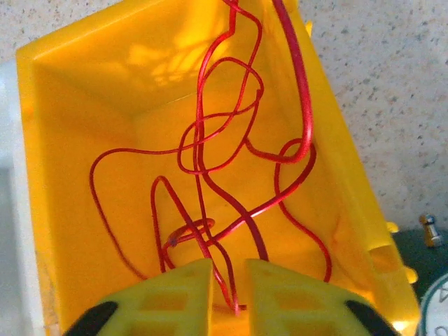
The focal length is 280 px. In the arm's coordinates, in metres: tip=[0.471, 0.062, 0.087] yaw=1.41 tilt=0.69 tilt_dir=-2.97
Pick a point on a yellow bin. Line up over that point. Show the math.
Yellow bin: pixel (77, 84)
Spot straight below the gripper: (260, 251)
Gap right in the picture ≈ -0.084 m
Gap up in the picture ≈ 0.089 m
Picture right, in the arm's axes = (cos(yaw), sin(yaw)) = (cos(1.41), sin(1.41)) = (0.160, 0.987)
Picture up, in the arm's axes = (-sin(yaw), cos(yaw)) = (-0.987, 0.160)
Move = gap right · picture right + gap up · picture up = -0.084 · (0.160, 0.987) + 0.089 · (-0.987, 0.160) = (-0.101, -0.069) m
Target = tip + move = (0.471, 0.062) + (-0.101, -0.069) = (0.370, -0.007) m
Distance to move = √((-0.101)² + (-0.069)²) = 0.122 m
Lined up before the move (within 0.02 m)? 0.122 ≥ 0.02, so no
